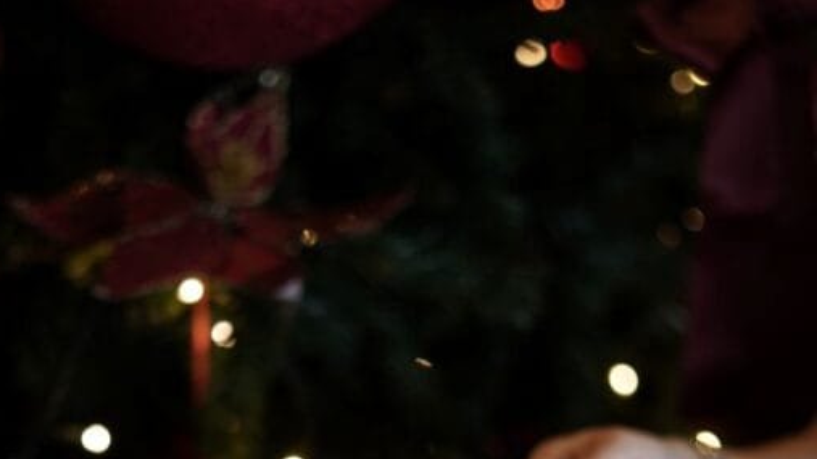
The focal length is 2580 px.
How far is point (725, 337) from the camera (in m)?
1.507
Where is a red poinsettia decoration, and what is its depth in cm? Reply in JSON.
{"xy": [203, 213], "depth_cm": 132.1}
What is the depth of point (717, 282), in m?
1.497
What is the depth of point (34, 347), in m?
1.420
